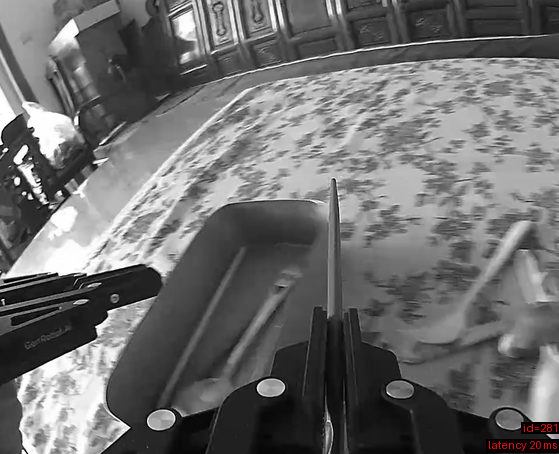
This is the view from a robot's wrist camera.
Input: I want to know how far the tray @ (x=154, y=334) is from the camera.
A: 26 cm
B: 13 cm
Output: A
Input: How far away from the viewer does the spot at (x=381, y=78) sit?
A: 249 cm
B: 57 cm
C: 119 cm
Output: B
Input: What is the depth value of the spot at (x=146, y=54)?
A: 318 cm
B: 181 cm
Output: B
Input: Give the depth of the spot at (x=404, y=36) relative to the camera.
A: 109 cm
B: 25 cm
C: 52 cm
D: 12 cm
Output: A
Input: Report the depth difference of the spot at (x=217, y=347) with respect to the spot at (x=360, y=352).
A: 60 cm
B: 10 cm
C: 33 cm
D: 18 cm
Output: D
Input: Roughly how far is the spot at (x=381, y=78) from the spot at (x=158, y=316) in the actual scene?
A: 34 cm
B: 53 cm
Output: B
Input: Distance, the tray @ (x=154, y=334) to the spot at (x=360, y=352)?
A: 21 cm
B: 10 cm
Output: A
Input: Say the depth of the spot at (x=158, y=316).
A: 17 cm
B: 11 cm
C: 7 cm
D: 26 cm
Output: D
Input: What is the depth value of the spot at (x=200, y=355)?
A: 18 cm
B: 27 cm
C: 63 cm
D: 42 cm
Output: B
